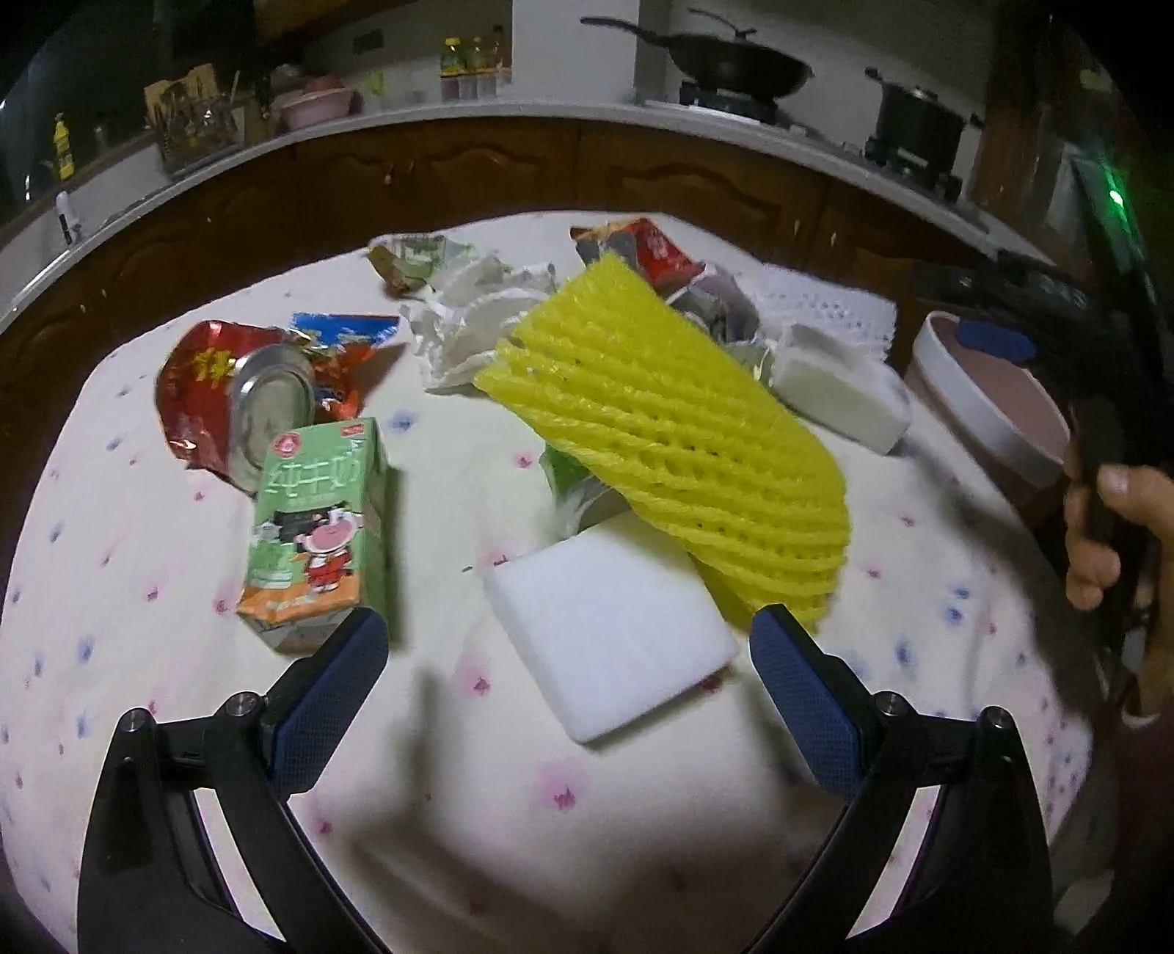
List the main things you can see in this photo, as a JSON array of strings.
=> ["green drink carton", "metal can", "yellow foam net", "white foam blocks", "white foam netting", "crumpled wrappers", "crumpled white paper or plastic", "pink and white tub", "frying pan", "black pot", "stove", "bottles", "floral tablecloth", "wooden cabinets", "hand", "gripper jaws"]
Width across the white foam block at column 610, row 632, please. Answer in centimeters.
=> 6.0
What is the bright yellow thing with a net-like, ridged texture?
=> A foam net sleeve
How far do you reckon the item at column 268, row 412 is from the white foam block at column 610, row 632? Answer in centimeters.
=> 16.1
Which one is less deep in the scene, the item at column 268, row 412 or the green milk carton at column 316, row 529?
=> green milk carton
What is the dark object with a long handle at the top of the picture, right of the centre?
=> A frying pan or wok
